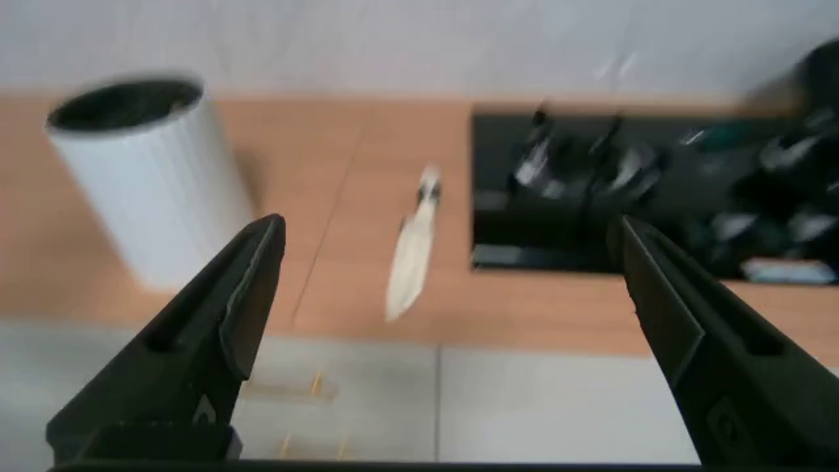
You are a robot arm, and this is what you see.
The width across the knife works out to 4.0 centimeters.
